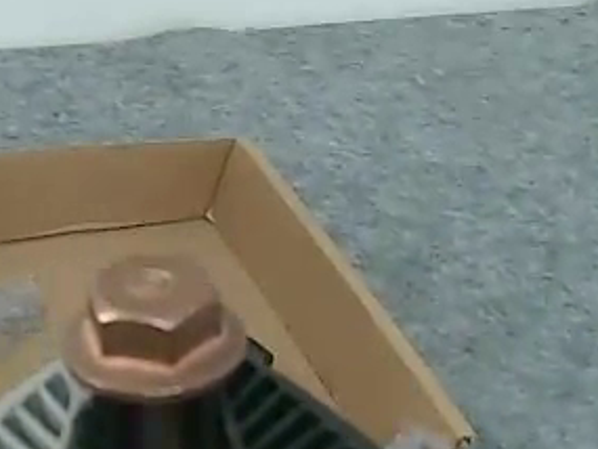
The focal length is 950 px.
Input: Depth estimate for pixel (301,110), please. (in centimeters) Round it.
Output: 47 cm
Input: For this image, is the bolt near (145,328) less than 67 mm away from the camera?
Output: no
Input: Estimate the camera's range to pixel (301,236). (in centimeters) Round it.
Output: 33 cm
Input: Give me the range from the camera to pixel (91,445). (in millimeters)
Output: 102 mm
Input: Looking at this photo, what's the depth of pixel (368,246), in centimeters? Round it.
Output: 39 cm
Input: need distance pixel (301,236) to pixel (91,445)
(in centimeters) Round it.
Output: 23 cm
